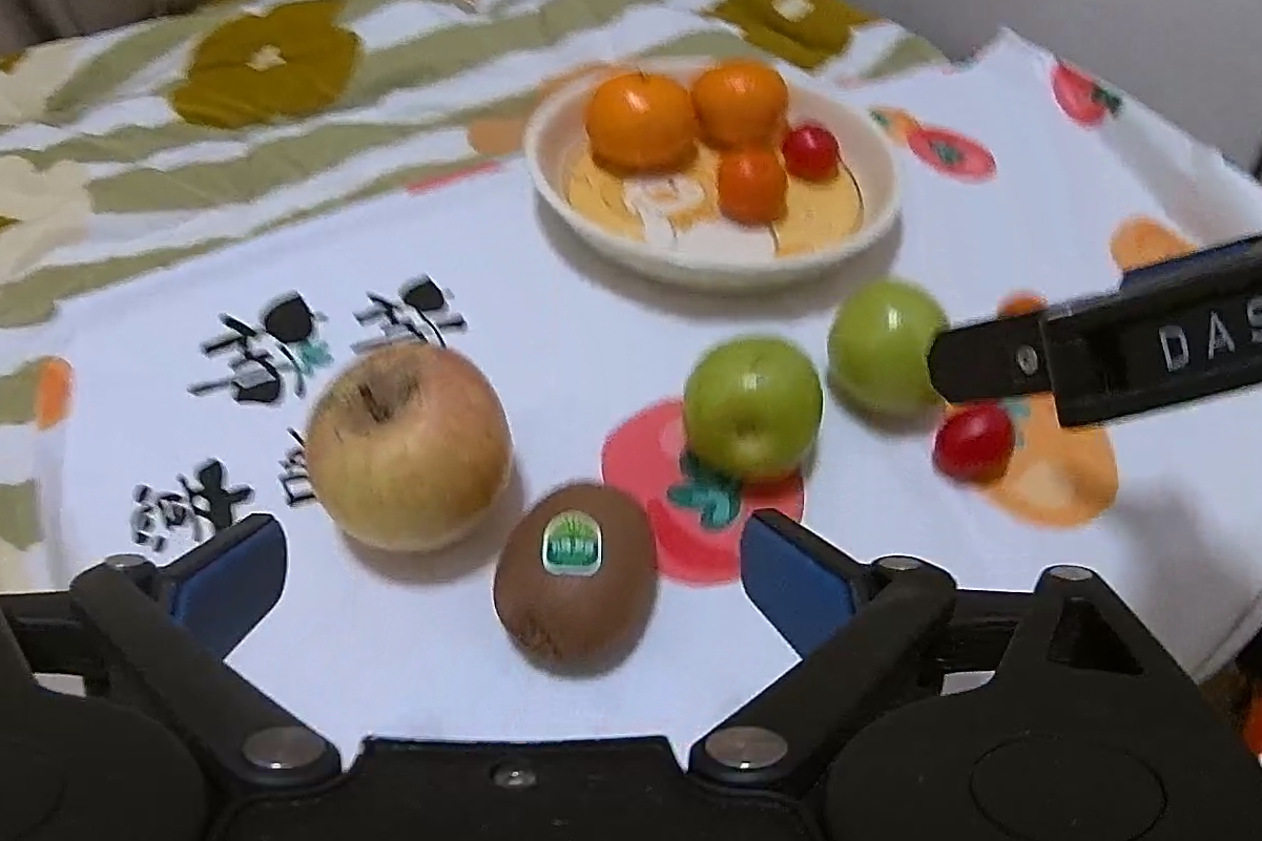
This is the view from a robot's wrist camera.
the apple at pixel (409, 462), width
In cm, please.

7.0 cm

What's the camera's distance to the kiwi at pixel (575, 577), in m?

0.227 m

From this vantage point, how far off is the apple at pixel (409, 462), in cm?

23.8 cm

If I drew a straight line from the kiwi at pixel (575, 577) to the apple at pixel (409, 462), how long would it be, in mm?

62 mm

